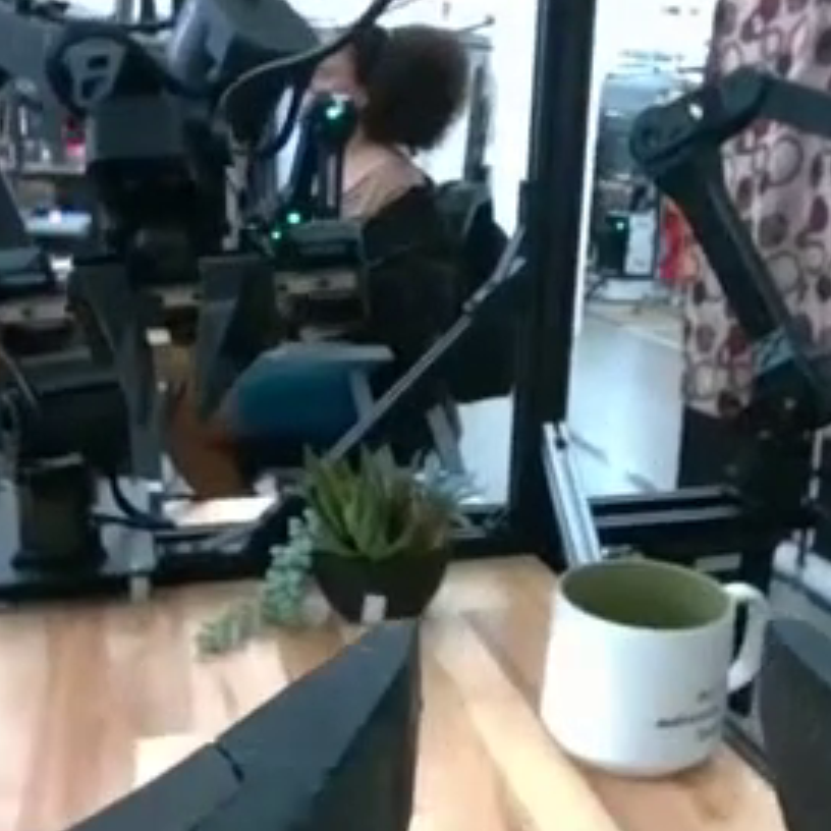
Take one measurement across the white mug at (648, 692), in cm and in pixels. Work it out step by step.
True span ≈ 12.2 cm
Edge pixels: (636, 774), (668, 562)
Apparent span = √((668 − 636)² + (774 − 562)²) = 214 px
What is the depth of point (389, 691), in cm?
8.6
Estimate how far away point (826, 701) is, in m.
0.087
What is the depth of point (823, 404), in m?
0.869
